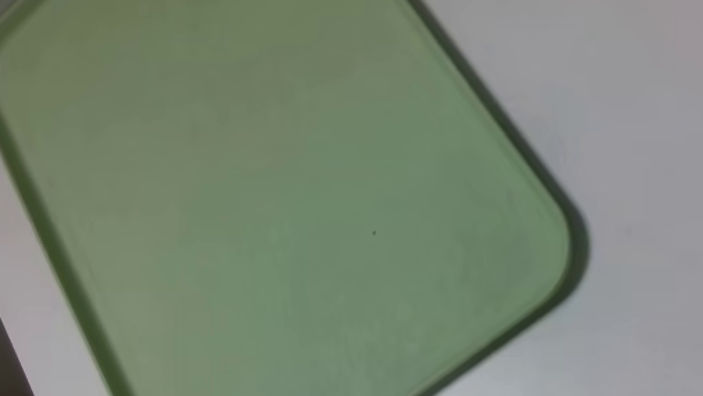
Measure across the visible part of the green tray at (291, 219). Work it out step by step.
Physical size ≈ 27.1 cm
Edge pixels: (68, 298), (451, 50)
Apparent size = sqrt((451 - 68)^2 + (298 - 50)^2) = 456 px
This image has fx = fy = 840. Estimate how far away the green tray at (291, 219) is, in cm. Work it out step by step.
Depth = focal length * physical size / apparent size = 840 * 27.1 / 456 = 49.9 cm
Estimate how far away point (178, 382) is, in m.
0.479
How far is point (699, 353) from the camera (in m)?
0.376
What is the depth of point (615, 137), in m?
0.404
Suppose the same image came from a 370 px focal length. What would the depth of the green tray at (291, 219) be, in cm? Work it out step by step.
Depth = focal length * physical size / apparent size = 370 * 27.1 / 456 = 22.0 cm
